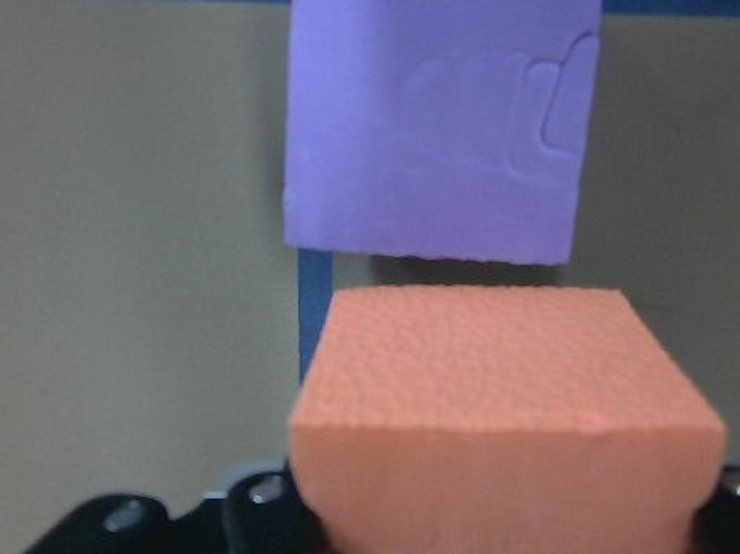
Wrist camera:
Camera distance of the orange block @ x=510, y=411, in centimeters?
~10.6 centimeters.
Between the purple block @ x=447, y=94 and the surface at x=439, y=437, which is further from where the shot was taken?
The purple block @ x=447, y=94.
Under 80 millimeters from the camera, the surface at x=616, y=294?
No.
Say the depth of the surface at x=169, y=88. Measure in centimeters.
~20.6 centimeters.
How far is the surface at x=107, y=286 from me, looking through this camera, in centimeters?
~22.4 centimeters.
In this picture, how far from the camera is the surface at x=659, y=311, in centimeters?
~20.9 centimeters.
